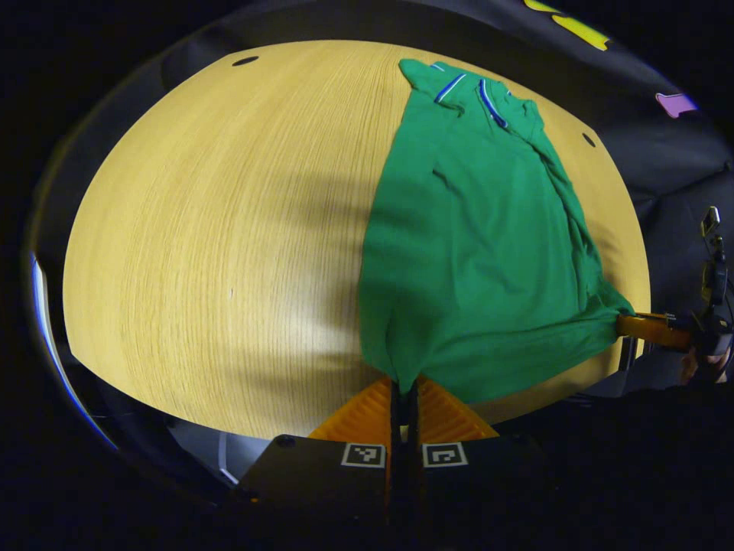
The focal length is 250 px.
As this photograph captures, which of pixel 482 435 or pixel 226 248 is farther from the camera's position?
pixel 226 248

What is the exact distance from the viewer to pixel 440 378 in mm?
167

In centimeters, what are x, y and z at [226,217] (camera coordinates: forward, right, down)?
(17.0, -11.5, -5.2)

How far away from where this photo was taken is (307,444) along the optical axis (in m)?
0.071

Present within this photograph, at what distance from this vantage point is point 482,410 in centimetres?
18.4

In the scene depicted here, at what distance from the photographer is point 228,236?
16.8 centimetres

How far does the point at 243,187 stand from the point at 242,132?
3.32 inches

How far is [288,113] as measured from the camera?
0.193m

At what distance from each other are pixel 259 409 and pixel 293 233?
0.515ft

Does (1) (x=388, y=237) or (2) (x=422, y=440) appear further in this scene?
(1) (x=388, y=237)

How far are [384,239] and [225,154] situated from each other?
0.595ft

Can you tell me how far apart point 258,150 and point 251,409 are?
9.78 inches

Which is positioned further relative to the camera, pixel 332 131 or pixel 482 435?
pixel 332 131

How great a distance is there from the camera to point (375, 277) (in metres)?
0.180

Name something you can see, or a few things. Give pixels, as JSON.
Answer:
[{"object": "blue-striped collar", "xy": [488, 99]}, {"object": "green polo shirt", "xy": [477, 260]}]

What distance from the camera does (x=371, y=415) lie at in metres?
0.099

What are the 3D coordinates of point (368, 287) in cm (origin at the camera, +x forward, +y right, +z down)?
(18.0, 0.1, 1.0)

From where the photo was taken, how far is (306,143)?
18.9cm
